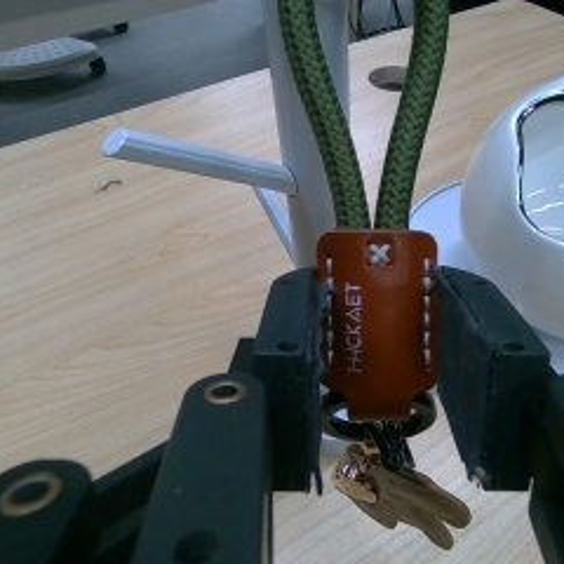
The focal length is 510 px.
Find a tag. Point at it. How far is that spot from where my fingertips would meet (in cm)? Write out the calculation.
Where the fingertips would meet: at (370, 316), depth ≈ 11.4 cm
Tag: at (377, 264), depth ≈ 9.5 cm
Ahead = object depth − fingertip depth = 9.5 − 11.4 = -1.9 cm
Right of the fingertips ≈ 0.0 cm
Down from the fingertips ≈ -1.1 cm
Straight-line distance = √(ahead² + right² + down²) = √((-1.9)² + 0.0² + (-1.1)²) = 2.2 cm
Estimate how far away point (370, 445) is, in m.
0.10
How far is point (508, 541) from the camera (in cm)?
20.7
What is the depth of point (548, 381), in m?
0.07
